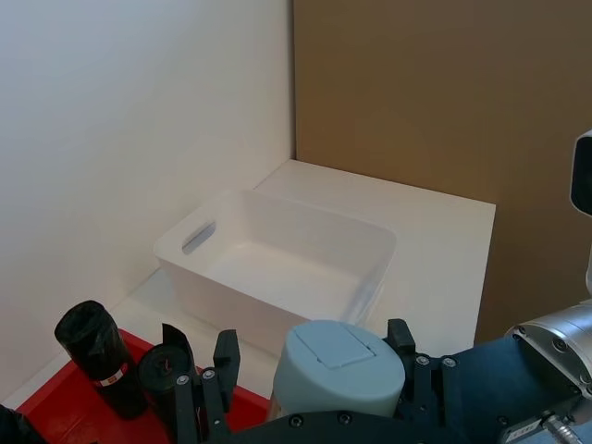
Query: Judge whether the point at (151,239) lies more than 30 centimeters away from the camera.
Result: Yes.
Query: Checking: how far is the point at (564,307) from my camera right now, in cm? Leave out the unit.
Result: 79
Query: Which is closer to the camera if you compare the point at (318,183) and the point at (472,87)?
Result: point at (472,87)
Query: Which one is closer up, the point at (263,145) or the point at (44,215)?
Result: point at (44,215)
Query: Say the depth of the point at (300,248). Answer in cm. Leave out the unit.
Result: 62
